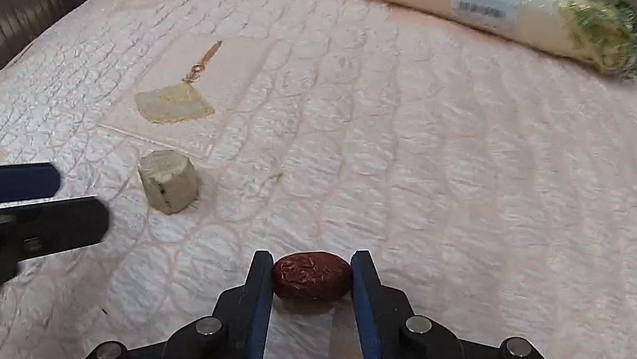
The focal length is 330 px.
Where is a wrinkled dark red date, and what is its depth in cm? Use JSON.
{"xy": [311, 276], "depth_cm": 11.1}
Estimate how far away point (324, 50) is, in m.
0.24
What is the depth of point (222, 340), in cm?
7.4
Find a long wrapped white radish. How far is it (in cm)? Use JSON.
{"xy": [482, 1], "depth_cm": 22.1}
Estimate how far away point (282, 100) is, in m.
0.21
